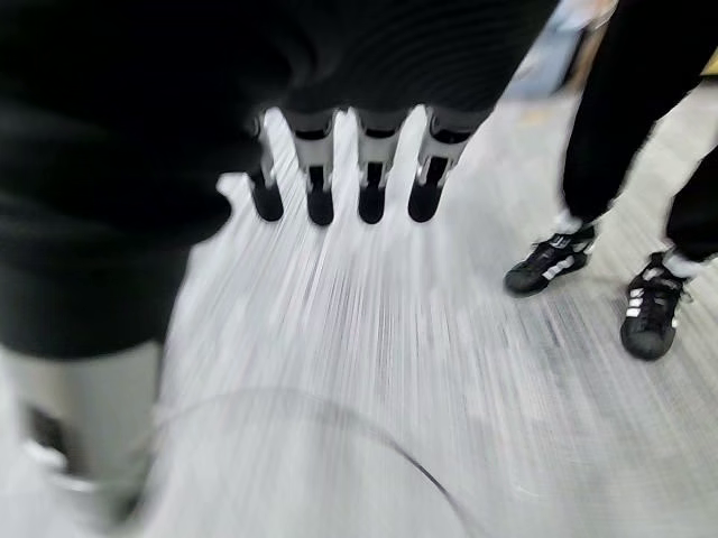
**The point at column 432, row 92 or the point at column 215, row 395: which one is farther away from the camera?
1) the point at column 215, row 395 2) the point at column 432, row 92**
1

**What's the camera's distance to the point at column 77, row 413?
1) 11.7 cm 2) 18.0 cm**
1

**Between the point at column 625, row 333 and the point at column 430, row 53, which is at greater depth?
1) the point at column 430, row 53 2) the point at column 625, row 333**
2

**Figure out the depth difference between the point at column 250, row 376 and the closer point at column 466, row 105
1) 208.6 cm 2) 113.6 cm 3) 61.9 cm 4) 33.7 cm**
3

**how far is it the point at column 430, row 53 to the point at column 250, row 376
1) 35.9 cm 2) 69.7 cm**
2

